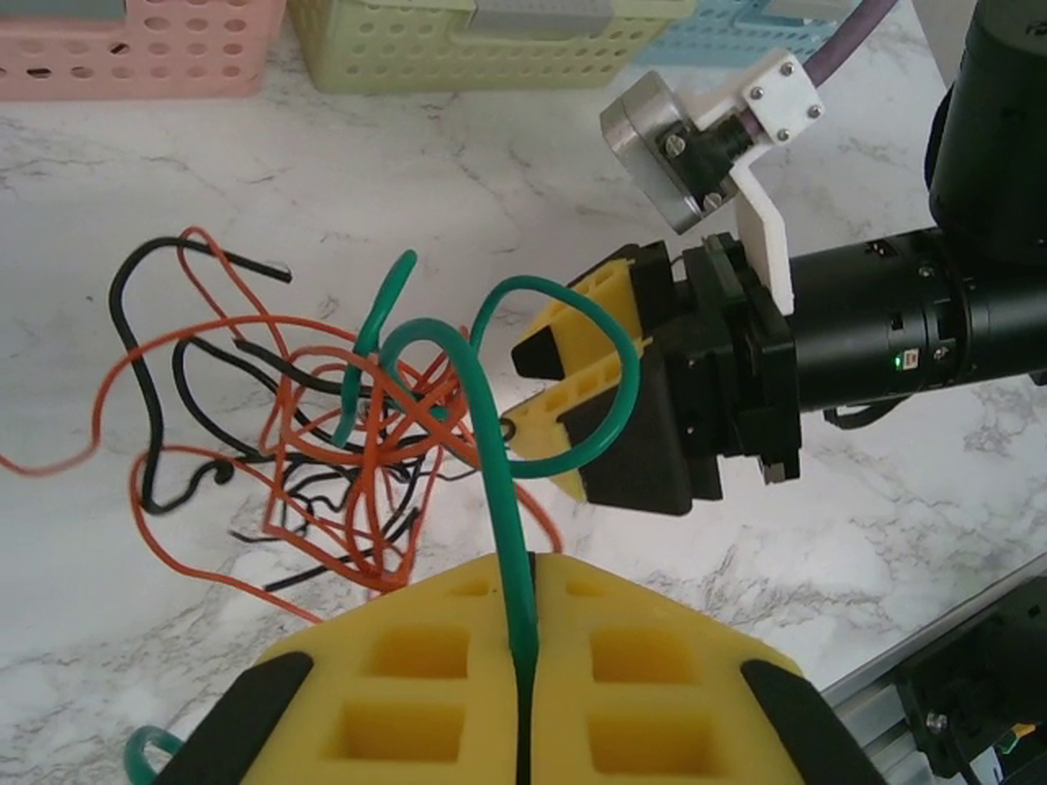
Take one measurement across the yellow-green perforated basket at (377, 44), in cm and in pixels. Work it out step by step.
Physical span ~ 19.3 cm
Edges: (303, 46), (643, 46)
Apparent span = 643 - 303 = 340 px
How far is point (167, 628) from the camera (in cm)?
25.0
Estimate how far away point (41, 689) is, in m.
0.23
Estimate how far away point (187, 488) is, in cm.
26.4
